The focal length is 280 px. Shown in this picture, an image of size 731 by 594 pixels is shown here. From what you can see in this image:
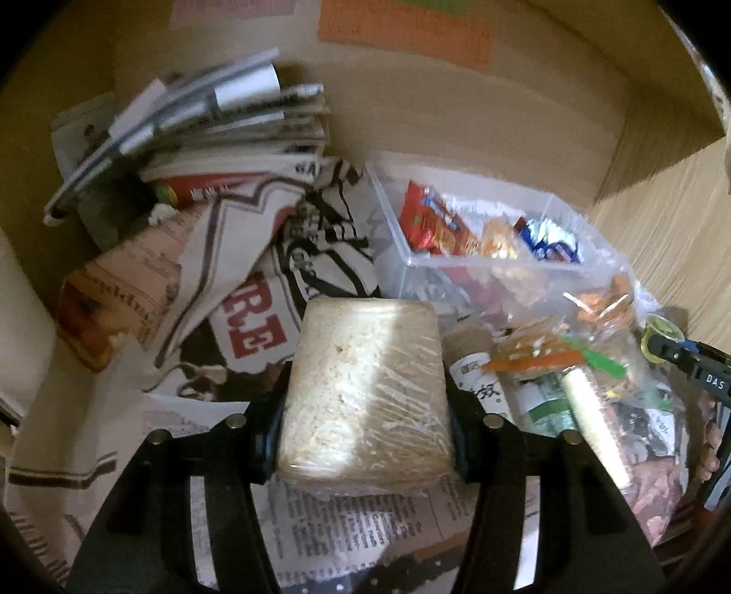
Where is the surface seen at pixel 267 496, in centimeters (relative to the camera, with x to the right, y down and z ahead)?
(-4.7, 9.7, 10.3)

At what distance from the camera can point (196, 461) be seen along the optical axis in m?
0.062

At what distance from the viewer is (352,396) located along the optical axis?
8.7 centimetres

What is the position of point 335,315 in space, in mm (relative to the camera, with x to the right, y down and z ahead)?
(-12, 8, 111)

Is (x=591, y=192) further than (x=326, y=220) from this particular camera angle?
Yes

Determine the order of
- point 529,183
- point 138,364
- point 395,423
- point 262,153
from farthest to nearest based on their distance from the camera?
point 529,183
point 262,153
point 138,364
point 395,423

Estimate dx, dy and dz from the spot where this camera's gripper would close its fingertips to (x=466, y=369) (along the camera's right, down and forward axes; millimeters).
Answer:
(55, 6, 11)

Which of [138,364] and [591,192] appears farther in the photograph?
[591,192]

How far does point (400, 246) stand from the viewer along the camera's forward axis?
0.488 feet

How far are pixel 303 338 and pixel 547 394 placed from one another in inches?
5.78

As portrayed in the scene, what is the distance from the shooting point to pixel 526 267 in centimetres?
15.4

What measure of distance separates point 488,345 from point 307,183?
171 millimetres

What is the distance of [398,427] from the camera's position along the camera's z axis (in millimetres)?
79

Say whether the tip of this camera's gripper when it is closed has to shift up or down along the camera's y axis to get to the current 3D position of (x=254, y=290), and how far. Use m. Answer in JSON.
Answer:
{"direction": "up", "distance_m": 0.038}

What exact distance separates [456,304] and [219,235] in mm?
176

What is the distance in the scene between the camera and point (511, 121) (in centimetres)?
28.7

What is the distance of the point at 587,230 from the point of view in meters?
0.237

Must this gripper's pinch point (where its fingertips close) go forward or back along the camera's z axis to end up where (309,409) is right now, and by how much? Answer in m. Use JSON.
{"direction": "back", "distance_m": 0.047}

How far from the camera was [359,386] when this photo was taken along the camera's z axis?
90 millimetres

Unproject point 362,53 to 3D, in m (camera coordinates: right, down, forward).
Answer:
(-0.003, -0.259, 0.218)

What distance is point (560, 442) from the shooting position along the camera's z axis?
6.1 centimetres

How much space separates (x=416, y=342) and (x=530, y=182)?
400 millimetres

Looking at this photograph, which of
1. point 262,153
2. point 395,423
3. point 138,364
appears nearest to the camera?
point 395,423

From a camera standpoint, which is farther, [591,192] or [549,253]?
[591,192]

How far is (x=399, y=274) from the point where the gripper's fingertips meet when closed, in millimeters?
56

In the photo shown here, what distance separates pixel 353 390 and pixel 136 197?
0.917 feet

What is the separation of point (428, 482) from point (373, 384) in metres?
0.038
